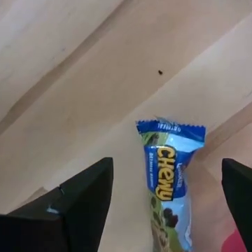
What's the end-effector-frame vertical offset between the gripper's line and the loose blue bar located at (167,188)?
Looks like 2.2 cm down.
how much further does the gripper need to advance to be level with the loose blue bar located at (167,188)
1.5 cm along the approach axis.
